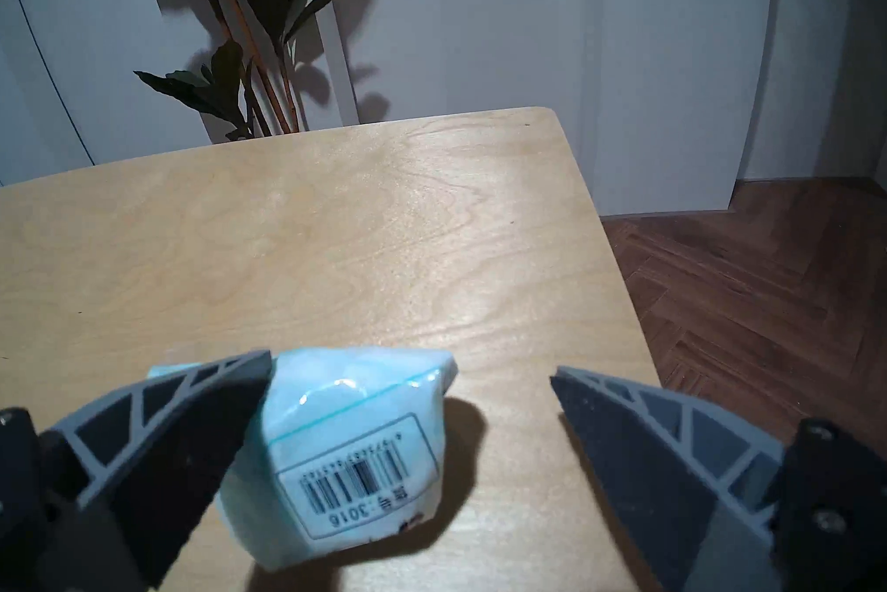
Between the light wooden table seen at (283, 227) and the pale blue barcoded packet, which is further from where the shot was taken? Reply in plain English. -> The light wooden table is further.
How wide does the hand have to open to take the pale blue barcoded packet? Use cm. Roughly is fine. Reply in plain English. -> Just about 5 centimetres.
how far between the pale blue barcoded packet seen at (349, 446) and the light wooden table
Use cm. Roughly is fine. Reply in plain English. -> It's about 18 centimetres.
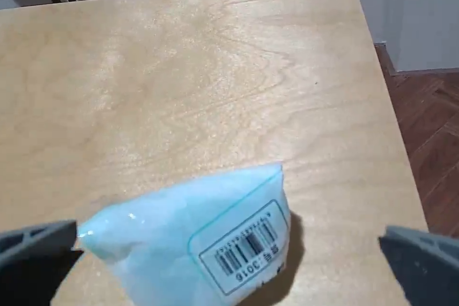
How wide does the hand have to open to take the pale blue packet? Use cm. Roughly is fine. Reply in plain English. -> Just about 5 centimetres.
